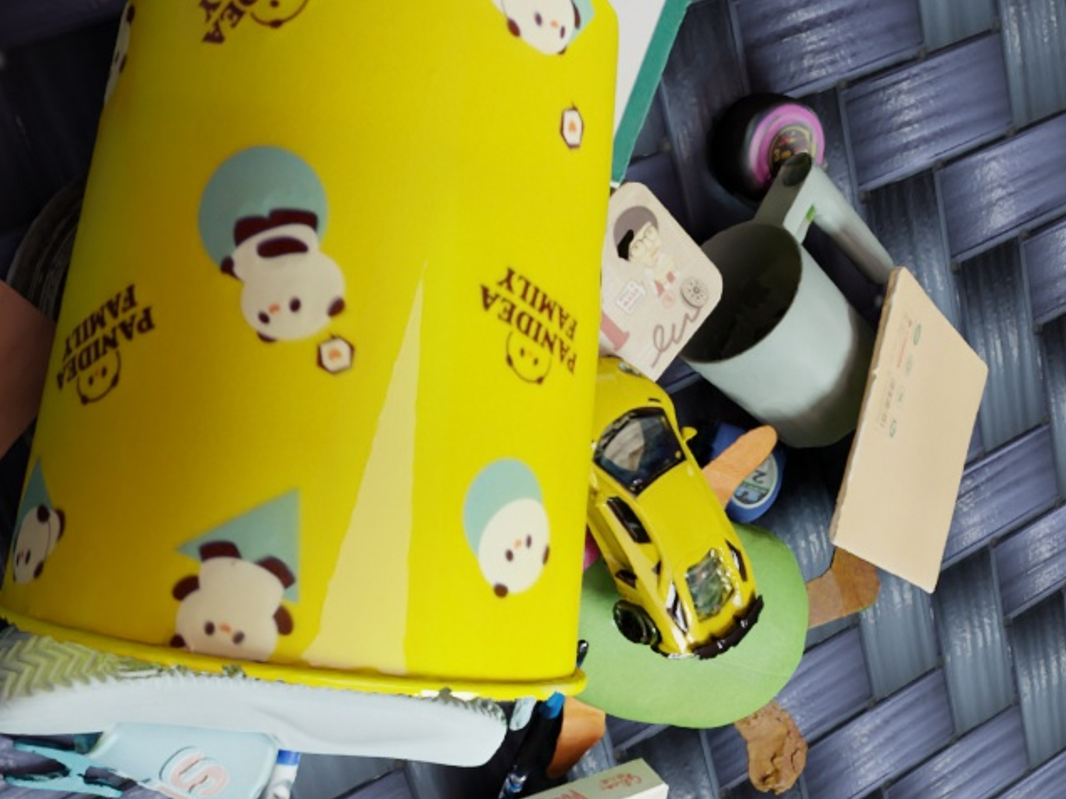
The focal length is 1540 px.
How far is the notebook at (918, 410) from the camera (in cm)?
87.3
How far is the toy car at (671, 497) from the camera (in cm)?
72.6
